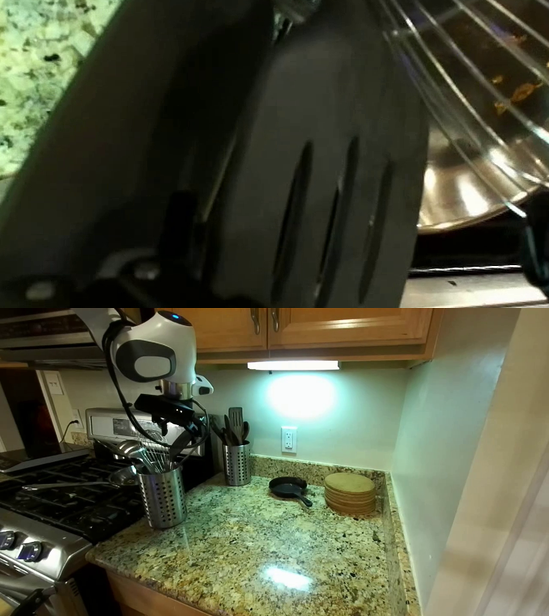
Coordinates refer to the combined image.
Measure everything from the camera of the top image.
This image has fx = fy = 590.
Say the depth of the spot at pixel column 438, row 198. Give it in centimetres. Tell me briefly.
The spot at pixel column 438, row 198 sits 51.7 cm from the camera.
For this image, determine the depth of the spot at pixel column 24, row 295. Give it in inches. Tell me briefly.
Measured from the camera, the spot at pixel column 24, row 295 is 4.1 in away.
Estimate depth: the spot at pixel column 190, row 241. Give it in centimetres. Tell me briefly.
The spot at pixel column 190, row 241 lies at roughly 13.0 cm from the camera.
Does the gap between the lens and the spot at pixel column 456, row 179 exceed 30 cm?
Yep
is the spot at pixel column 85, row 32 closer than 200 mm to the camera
Nope
